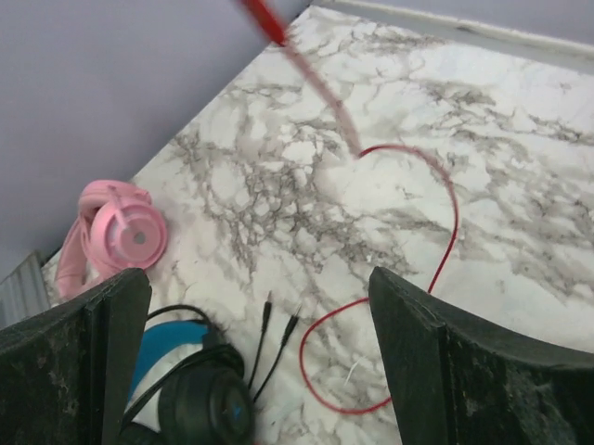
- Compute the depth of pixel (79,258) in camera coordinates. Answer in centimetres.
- 62.4 cm.
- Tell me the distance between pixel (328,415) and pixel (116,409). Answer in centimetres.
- 30.6 cm.
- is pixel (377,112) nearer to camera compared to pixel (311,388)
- No.
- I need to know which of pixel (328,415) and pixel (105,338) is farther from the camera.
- Pixel (328,415).
